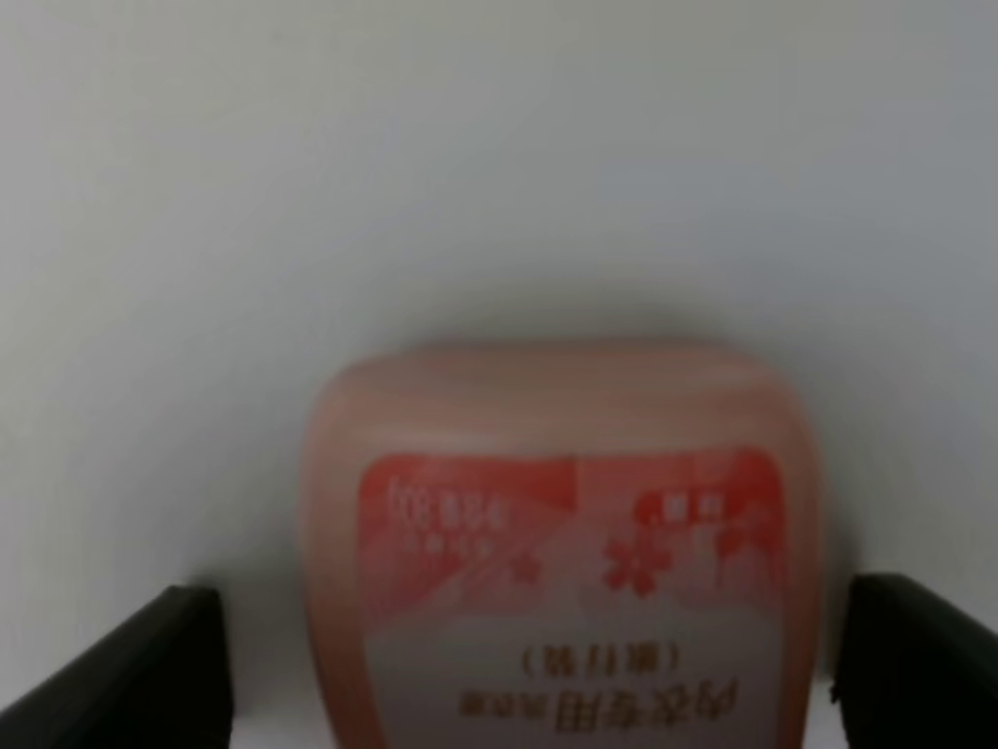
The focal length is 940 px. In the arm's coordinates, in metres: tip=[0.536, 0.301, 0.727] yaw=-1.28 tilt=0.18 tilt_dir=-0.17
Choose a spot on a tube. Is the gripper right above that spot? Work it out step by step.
Tube: pixel (562, 545)
Spot straight below the gripper: (532, 612)
Gap right in the picture ≈ 0.000 m
Gap up in the picture ≈ 0.022 m
Picture right, in the arm's axes = (cos(yaw), sin(yaw)) = (cos(-1.28), sin(-1.28)) = (0.287, -0.958)
Picture up, in the arm's axes = (-sin(yaw), cos(yaw)) = (0.958, 0.287)
Move = gap right * picture right + gap up * picture up = 0.000 * (0.287, -0.958) + 0.022 * (0.958, 0.287) = (0.021, 0.006) m
Goal = tip + move = (0.536, 0.301) + (0.021, 0.006) = (0.557, 0.307) m
Length of the move = sqrt(0.021^2 + 0.006^2) = 0.022 m
Lined up (within 0.02 m)? 0.022 >= 0.02, so no
